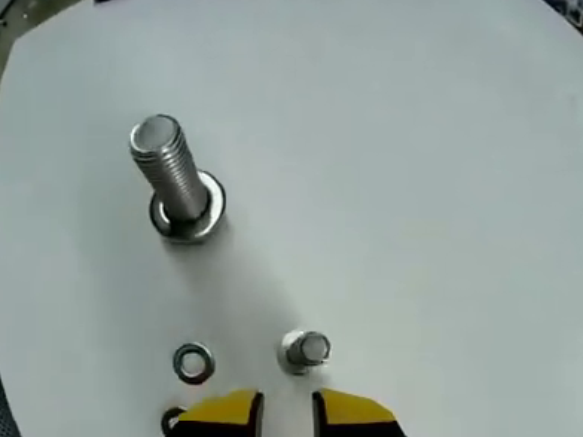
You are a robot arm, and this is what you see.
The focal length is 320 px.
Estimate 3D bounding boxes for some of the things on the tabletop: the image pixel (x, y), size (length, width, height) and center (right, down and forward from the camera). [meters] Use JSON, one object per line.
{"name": "large metal bolt", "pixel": [188, 202], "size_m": [0.035, 0.025, 0.070], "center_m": [-0.045, -0.010, 0.126]}

